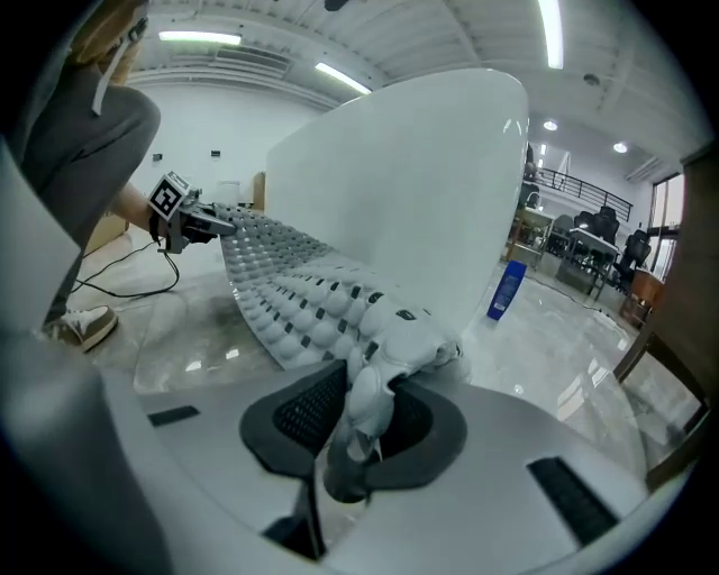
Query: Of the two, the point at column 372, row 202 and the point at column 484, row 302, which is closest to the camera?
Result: Looking at the point at column 372, row 202 and the point at column 484, row 302, the camera sits closer to the point at column 372, row 202.
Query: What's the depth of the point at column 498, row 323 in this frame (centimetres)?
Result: The image puts the point at column 498, row 323 at a depth of 39.1 centimeters.
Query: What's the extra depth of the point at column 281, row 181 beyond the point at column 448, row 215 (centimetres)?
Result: The additional distance from the camera to the point at column 281, row 181, beyond the point at column 448, row 215, is 48.5 centimeters.
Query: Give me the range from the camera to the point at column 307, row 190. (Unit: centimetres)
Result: In camera coordinates, the point at column 307, row 190 has a depth of 60.0 centimeters.
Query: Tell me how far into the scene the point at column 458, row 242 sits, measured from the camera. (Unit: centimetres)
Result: The camera sees the point at column 458, row 242 at a depth of 28.8 centimeters.
